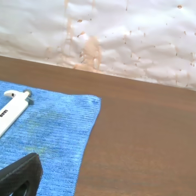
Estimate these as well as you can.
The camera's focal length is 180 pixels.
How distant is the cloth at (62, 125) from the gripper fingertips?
11.0 inches
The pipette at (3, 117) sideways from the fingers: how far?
8.6 inches left
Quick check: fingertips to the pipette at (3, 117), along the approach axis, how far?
7.1 inches
